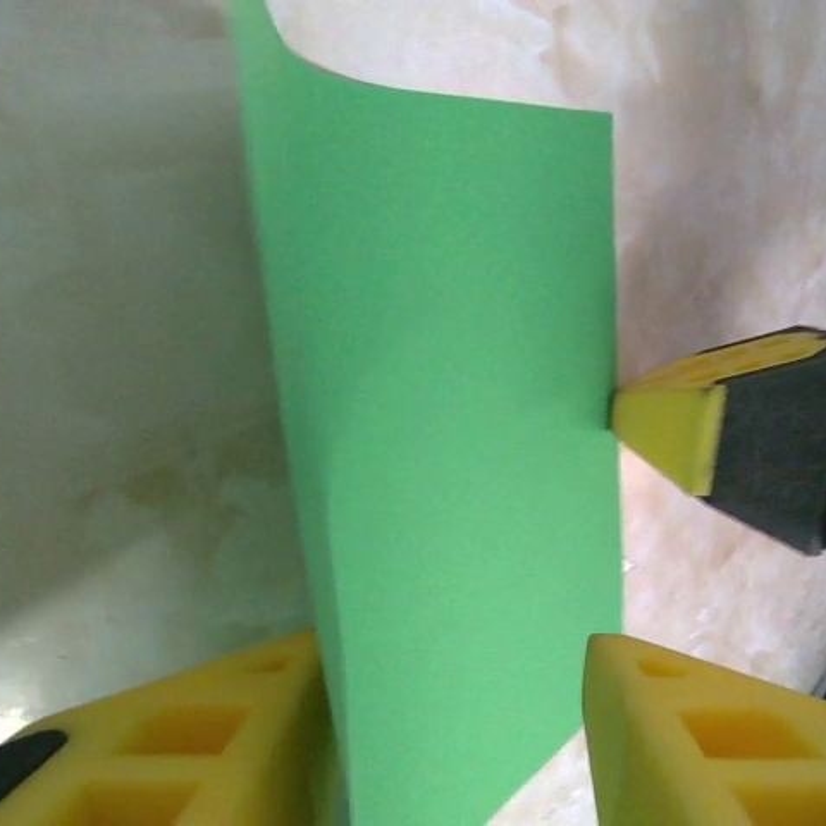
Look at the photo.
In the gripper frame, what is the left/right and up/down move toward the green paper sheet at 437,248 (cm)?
left by 1cm / up by 4cm

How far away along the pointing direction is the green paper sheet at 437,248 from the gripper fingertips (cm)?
8cm

